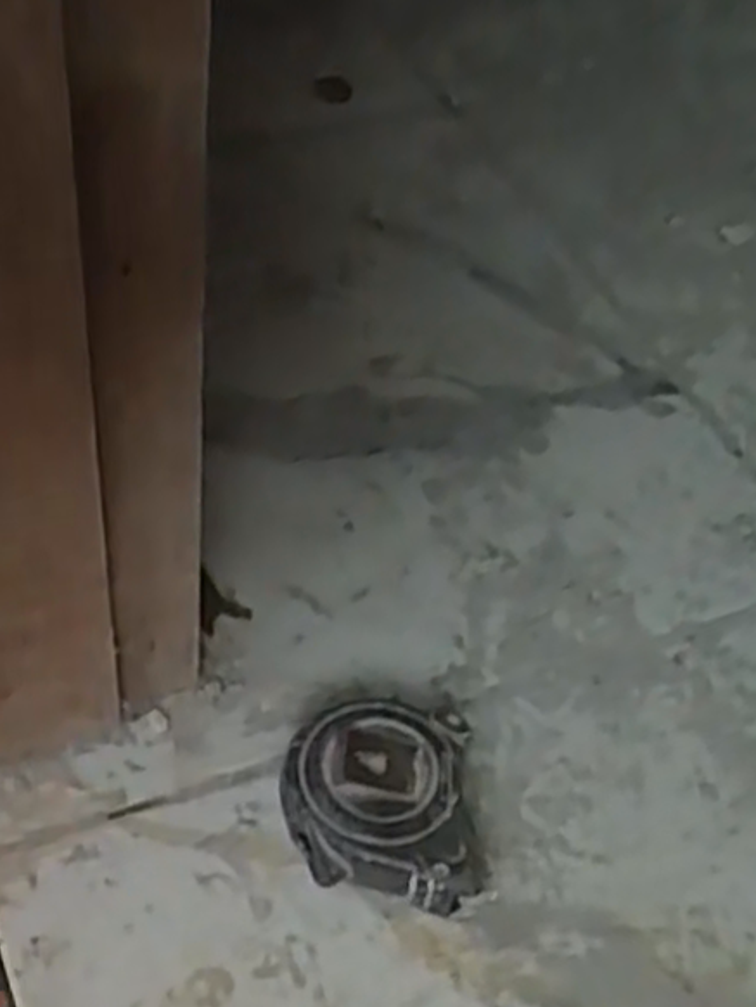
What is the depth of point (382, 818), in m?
0.441
